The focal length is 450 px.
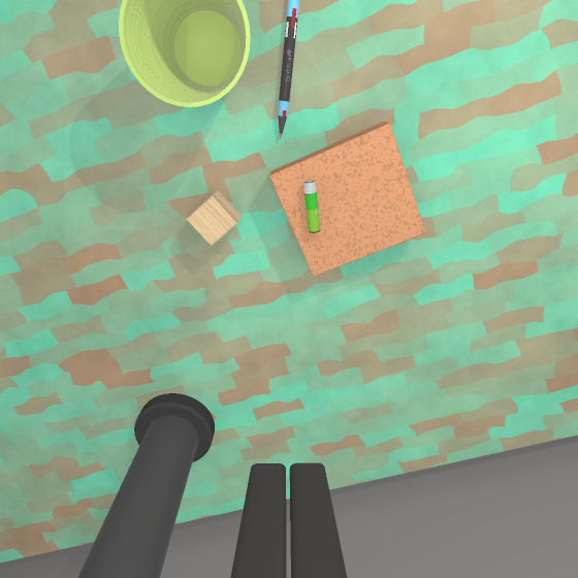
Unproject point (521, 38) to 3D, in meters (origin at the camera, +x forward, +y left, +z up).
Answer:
(0.370, -0.192, 0.206)

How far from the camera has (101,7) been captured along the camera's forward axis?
37.0 centimetres

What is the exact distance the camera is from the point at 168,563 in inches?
22.81

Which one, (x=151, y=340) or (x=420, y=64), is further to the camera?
(x=151, y=340)

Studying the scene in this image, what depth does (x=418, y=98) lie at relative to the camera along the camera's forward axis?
0.390 meters

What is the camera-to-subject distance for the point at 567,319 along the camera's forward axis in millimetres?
465

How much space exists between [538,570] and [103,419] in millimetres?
485

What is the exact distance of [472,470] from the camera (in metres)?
0.560

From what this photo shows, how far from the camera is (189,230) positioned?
441 mm

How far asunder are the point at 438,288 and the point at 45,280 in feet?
1.324

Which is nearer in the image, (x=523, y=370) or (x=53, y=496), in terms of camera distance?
(x=523, y=370)

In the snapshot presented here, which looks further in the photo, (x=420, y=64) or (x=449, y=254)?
(x=449, y=254)

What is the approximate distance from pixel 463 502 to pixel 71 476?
48.1cm

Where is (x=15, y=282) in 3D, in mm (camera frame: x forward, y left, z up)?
(467, 284, 7)

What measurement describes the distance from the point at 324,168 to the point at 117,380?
0.331 m

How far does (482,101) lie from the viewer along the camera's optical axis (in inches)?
15.31

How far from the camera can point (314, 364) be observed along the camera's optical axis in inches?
19.49
